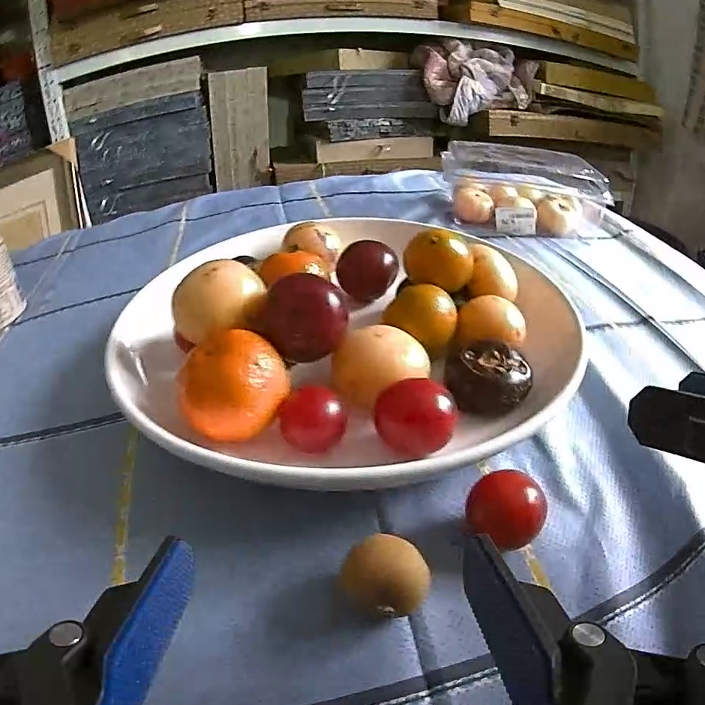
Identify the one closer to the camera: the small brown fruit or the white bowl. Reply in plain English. I'd say the small brown fruit.
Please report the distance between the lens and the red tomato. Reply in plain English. It's 14.8 cm away.
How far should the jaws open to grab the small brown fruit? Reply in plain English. I'd put it at 2.9 cm.
